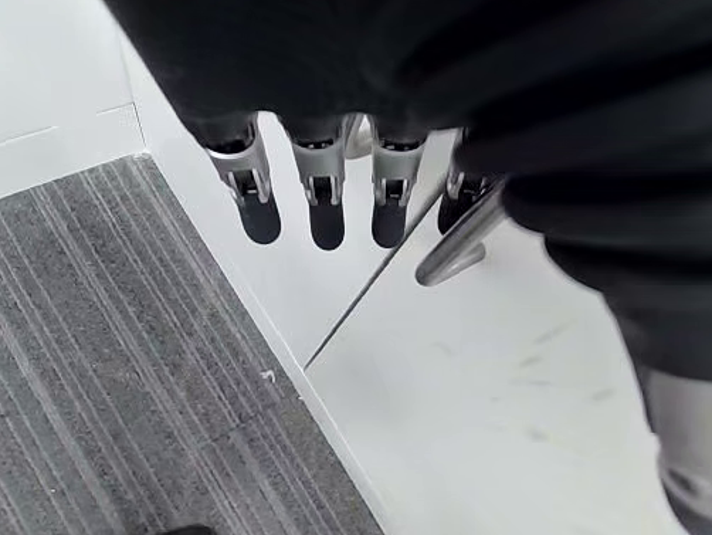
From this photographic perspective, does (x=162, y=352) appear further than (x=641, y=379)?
Yes

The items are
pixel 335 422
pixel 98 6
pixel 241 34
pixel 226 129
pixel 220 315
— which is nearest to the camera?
pixel 241 34

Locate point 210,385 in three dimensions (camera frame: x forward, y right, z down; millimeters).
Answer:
(595, -199, 161)

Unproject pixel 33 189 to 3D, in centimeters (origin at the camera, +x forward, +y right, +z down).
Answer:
(62.3, -44.0, -10.5)

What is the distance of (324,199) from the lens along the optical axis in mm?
153

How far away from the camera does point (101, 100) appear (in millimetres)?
544

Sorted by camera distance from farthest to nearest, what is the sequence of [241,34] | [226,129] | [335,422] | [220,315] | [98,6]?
[220,315]
[335,422]
[98,6]
[226,129]
[241,34]

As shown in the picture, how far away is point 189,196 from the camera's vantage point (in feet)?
1.95

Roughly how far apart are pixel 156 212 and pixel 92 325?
0.18m

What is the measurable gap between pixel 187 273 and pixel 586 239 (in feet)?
2.08

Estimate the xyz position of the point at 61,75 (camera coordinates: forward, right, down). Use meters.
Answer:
(0.485, -0.308, -0.200)

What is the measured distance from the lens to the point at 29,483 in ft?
1.71

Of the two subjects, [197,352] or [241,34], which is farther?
[197,352]

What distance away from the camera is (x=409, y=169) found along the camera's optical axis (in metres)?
0.15

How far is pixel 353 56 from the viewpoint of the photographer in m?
0.07

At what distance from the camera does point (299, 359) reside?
1.764 ft

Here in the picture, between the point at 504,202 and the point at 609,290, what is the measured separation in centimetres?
2.3

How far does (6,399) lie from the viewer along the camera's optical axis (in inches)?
21.40

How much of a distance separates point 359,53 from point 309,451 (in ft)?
1.98

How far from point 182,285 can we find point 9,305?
205mm

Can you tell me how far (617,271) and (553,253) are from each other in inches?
0.57

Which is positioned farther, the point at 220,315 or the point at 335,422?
the point at 220,315

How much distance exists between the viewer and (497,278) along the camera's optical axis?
193 mm
